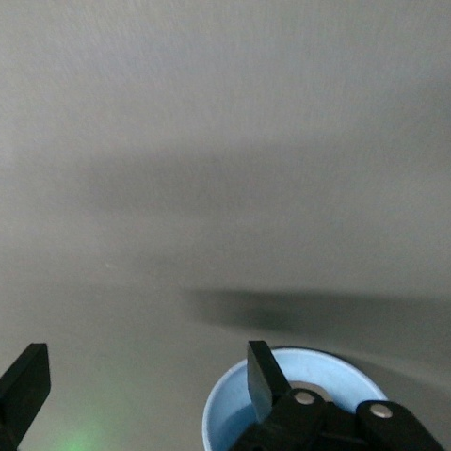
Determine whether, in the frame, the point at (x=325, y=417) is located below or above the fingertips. below
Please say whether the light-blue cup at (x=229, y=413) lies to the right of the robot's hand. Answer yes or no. yes
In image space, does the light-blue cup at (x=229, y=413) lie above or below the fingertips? below
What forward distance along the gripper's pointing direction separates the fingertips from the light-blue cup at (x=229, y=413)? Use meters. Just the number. 0.009
